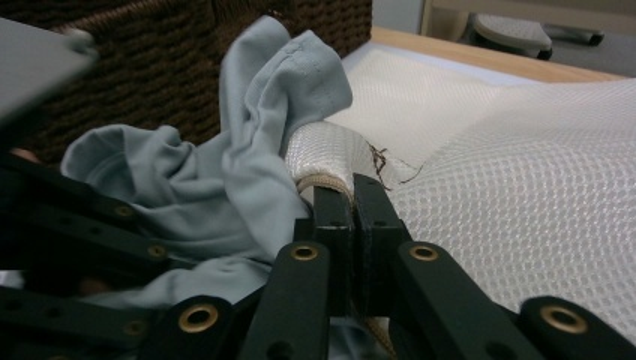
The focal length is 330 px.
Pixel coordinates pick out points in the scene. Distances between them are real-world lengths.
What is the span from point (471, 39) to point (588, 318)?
1862 millimetres

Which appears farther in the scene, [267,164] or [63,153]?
[63,153]

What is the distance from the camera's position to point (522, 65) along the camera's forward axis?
0.376 m

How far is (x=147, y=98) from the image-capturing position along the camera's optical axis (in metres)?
0.226

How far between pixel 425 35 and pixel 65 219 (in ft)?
4.911

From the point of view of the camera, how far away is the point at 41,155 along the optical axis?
0.192 meters

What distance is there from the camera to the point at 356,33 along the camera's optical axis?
0.387 metres

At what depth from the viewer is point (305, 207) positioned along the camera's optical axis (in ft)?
0.340

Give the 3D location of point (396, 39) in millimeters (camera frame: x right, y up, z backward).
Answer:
(106, 187, -434)

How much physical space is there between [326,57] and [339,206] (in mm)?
68

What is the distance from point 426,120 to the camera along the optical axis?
0.947ft

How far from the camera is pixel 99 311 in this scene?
0.082 meters

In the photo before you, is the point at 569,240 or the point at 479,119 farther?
the point at 479,119

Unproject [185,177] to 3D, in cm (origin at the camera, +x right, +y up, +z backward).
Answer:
(-5.8, 0.1, -14.4)

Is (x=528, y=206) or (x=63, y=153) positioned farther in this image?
(x=63, y=153)

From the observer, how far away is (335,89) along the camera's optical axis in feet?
0.433

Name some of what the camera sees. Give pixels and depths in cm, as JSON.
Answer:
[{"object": "garment", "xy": [248, 173], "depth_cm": 11.3}]

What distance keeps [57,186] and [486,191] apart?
0.152m
